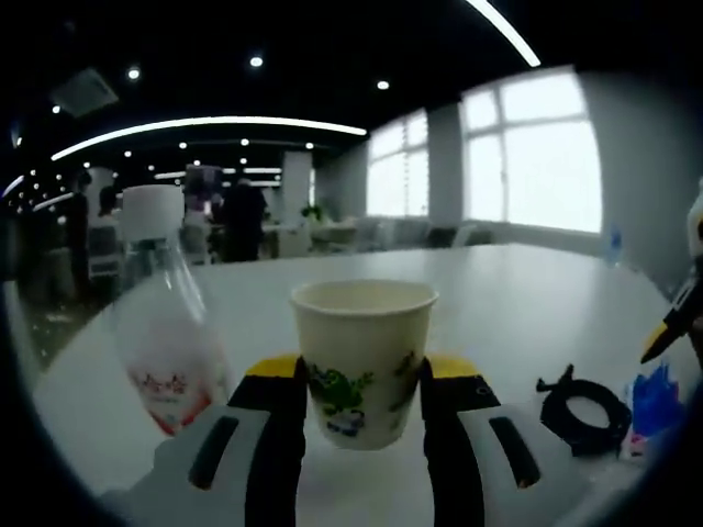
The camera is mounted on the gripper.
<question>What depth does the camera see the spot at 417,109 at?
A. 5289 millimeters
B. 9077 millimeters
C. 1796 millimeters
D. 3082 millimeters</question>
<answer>D.</answer>
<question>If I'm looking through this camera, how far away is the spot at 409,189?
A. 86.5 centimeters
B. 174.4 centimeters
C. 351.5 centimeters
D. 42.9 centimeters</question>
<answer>C.</answer>
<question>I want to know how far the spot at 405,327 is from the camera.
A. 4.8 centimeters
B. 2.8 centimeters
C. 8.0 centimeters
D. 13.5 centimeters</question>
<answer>C.</answer>
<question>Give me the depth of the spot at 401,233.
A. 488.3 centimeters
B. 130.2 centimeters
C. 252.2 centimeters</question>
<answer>C.</answer>
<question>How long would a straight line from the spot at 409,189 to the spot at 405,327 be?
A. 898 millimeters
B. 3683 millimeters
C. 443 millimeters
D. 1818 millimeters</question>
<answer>B.</answer>
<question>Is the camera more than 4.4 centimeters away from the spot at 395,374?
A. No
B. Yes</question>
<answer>B.</answer>
